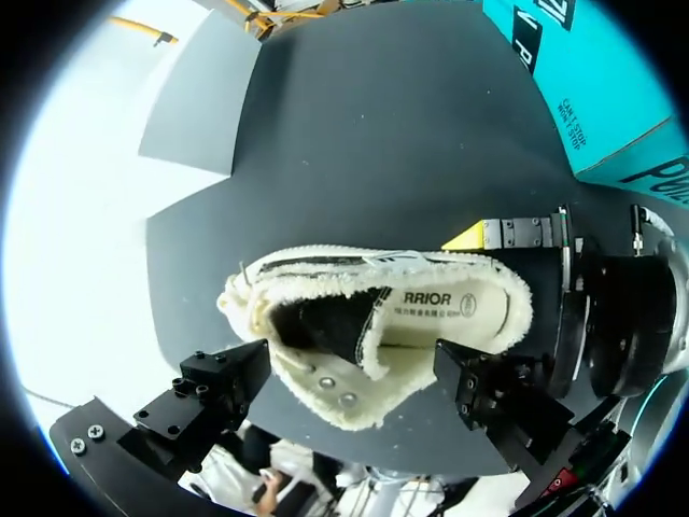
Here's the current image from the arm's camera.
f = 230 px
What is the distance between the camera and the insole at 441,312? Roughly 15.7 cm from the viewpoint.
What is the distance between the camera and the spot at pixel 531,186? Roughly 14.1 cm from the viewpoint.
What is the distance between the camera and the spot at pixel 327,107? Roughly 20.3 cm from the viewpoint.
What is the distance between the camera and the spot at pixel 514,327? Roughly 11.8 cm from the viewpoint.
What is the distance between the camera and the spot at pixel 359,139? Roughly 19.4 cm from the viewpoint.
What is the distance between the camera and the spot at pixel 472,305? Roughly 14.7 cm from the viewpoint.
